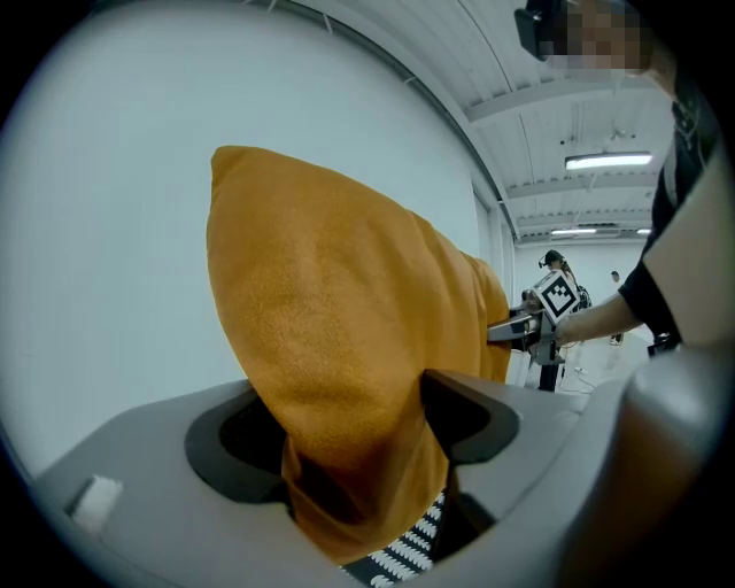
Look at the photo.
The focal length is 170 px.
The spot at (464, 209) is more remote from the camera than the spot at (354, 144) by 66.3 cm.
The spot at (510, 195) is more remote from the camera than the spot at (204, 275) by 194.5 cm.
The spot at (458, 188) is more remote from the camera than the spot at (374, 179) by 55.1 cm.
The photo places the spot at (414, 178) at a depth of 76.3 cm.
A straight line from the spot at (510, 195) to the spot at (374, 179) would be 318.9 cm long.
